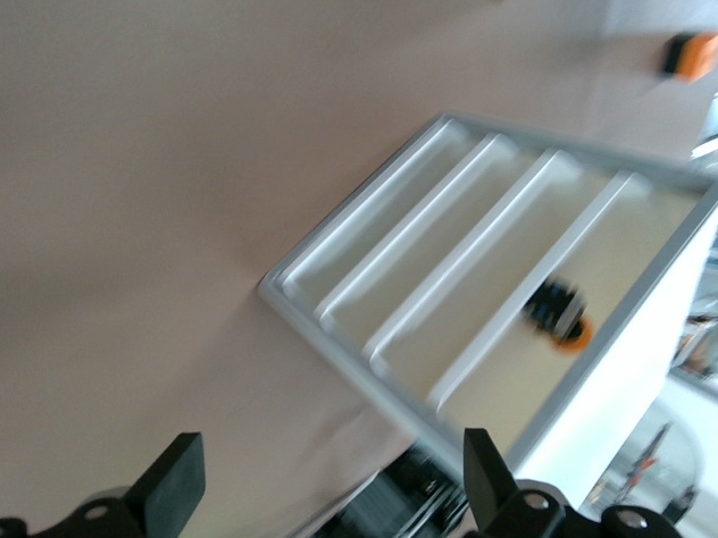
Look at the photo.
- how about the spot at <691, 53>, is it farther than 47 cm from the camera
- Yes
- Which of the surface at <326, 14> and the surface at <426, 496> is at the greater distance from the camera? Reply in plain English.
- The surface at <426, 496> is the more distant one.
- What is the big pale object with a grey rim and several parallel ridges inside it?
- A tray with divided compartments
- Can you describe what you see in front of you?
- I see a tilted, blurry view of a pale divided tray with a small black and orange item in it, on a plain beige surface, with my black gripper fingers at the bottom and some clutter at the right edge.
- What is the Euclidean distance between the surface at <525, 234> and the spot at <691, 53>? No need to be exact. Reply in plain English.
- It's about 73 cm.
